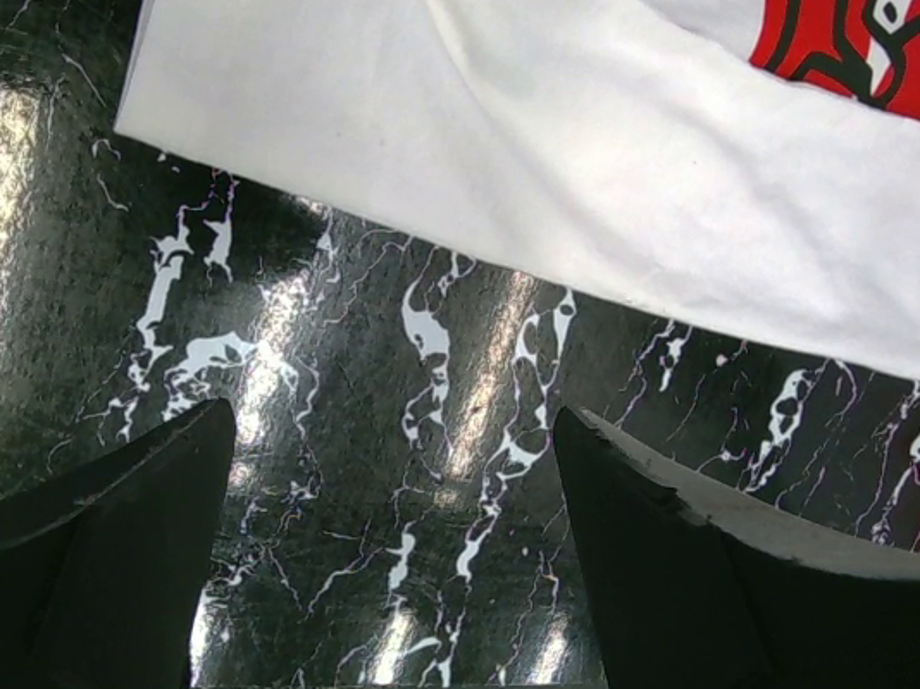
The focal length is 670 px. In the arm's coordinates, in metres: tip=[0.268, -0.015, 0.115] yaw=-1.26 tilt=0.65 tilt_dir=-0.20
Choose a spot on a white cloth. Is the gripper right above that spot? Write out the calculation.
White cloth: at (524, 92)
Going straight down, the gripper lands at: (296, 300)
Gap right in the image: about 0.086 m
Gap up in the image: about 0.072 m
Image right, in the arm's axes = (cos(yaw), sin(yaw)) = (cos(-1.26), sin(-1.26)) = (0.306, -0.952)
Image up, in the arm's axes = (-sin(yaw), cos(yaw)) = (0.952, 0.306)
Move = gap right * image right + gap up * image up = 0.086 * (0.306, -0.952) + 0.072 * (0.952, 0.306) = (0.095, -0.060) m
Goal = tip + move = (0.268, -0.015) + (0.095, -0.060) = (0.363, -0.075) m
Distance to move = sqrt(0.095^2 + (-0.060)^2) = 0.112 m
Lined up (within 0.02 m)? 0.112 >= 0.02, so no
